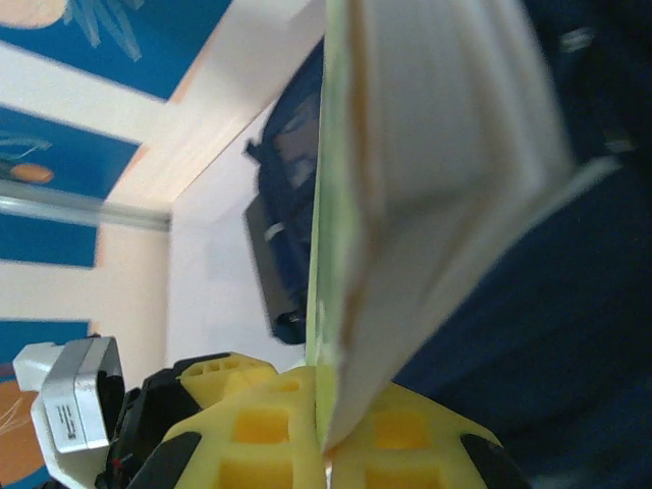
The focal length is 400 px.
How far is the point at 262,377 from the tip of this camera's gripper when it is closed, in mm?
188

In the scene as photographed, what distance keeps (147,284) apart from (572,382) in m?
0.86

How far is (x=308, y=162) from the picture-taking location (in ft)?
1.33

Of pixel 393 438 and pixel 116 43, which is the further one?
pixel 116 43

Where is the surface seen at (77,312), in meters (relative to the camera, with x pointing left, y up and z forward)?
(0.486, -0.134, 0.783)

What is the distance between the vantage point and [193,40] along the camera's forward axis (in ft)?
1.61

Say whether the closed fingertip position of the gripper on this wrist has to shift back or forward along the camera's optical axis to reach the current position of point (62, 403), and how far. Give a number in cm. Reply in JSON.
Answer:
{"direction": "forward", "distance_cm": 8.9}

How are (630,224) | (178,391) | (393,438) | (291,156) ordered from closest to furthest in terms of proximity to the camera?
(393,438) < (630,224) < (178,391) < (291,156)

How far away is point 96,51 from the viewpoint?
0.49m

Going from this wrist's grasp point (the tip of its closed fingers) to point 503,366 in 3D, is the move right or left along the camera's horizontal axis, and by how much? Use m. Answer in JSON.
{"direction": "right", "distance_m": 0.101}

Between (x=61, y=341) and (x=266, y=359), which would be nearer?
(x=266, y=359)

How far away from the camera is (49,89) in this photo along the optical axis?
0.54 m

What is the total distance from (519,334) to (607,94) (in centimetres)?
13.6

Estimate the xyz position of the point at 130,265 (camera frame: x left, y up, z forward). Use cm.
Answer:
(42.5, -4.6, 87.7)

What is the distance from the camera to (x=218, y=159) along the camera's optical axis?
72.7 centimetres

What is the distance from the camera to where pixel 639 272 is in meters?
0.18

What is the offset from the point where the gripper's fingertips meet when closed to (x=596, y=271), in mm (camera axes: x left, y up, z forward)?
(-133, 20, 101)

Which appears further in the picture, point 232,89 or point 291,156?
point 232,89

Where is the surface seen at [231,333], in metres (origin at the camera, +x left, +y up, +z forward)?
(0.139, -0.134, 0.601)

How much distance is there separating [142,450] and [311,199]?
0.25 meters

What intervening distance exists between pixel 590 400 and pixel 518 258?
0.08 metres

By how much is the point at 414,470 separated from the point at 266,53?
552 millimetres

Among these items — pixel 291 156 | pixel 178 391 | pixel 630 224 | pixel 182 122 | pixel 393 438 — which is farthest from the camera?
pixel 182 122

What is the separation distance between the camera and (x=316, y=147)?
0.40 metres

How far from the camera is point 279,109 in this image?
44.8 cm

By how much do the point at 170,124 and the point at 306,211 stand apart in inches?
14.53

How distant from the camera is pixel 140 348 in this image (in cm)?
83.5
